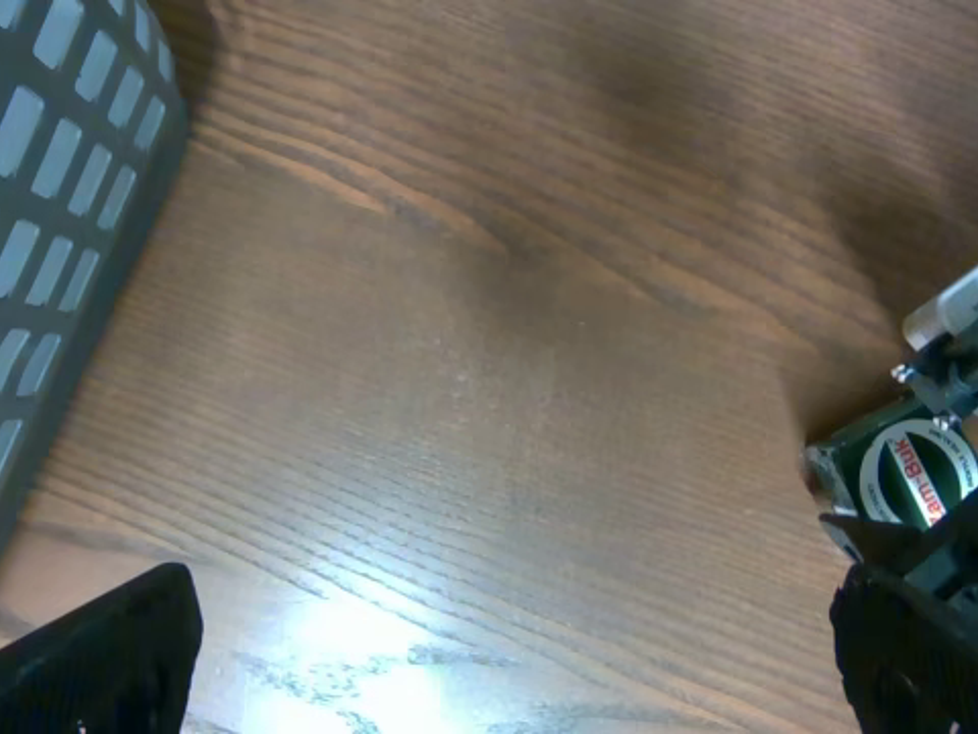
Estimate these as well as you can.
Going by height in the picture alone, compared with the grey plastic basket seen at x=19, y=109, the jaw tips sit lower.
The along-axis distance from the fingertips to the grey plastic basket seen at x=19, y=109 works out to 13.8 cm.
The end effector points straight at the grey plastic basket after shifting 14.5 cm to the left and 5.6 cm up.
